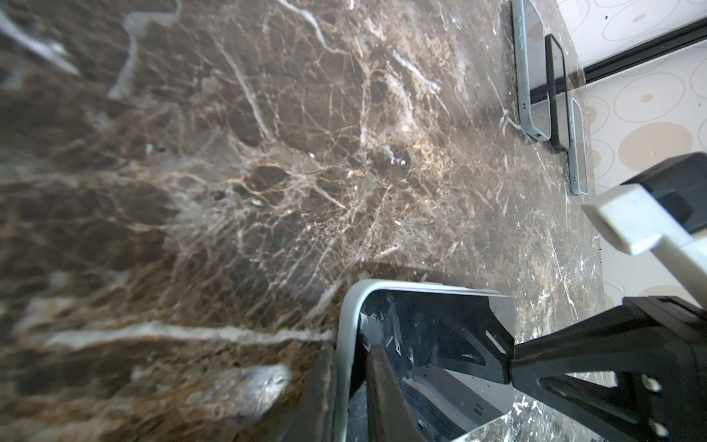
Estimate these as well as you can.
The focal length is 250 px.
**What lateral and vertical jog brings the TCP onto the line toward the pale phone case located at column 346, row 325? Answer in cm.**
left 0.1, then up 1.1

